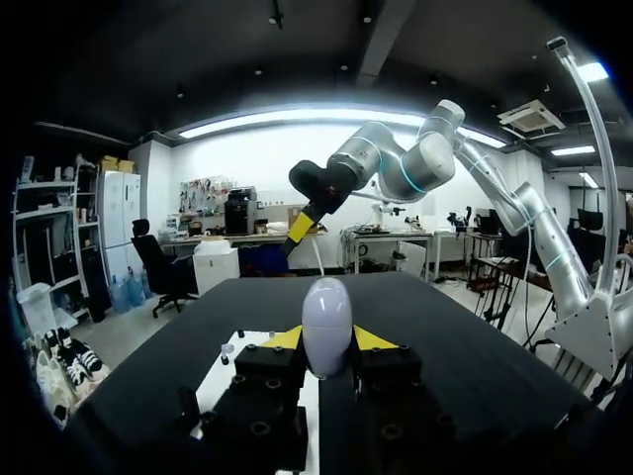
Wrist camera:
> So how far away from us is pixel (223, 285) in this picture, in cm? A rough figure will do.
about 63 centimeters
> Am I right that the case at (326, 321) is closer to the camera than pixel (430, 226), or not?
yes
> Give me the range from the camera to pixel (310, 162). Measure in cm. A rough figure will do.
about 35 centimeters
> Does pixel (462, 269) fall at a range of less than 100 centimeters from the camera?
no
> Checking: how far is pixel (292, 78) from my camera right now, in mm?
about 2263 millimeters
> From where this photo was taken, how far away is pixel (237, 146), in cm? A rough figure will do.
about 291 centimeters
